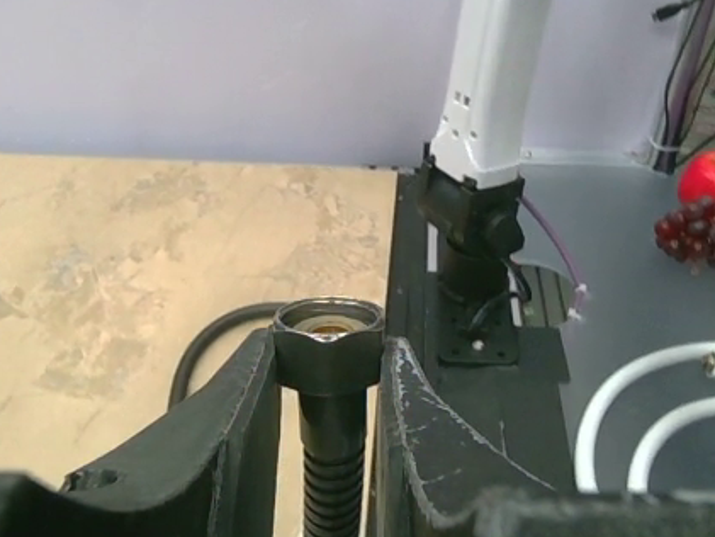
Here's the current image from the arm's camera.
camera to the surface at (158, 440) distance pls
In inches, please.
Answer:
3.4 inches
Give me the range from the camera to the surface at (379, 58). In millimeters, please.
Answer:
814 millimeters
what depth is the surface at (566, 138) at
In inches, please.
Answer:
33.7 inches
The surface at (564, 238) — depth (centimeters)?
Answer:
72.2 centimeters
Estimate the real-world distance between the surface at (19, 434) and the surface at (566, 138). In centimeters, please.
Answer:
70.0 centimeters
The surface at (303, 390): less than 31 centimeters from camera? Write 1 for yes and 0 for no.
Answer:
1
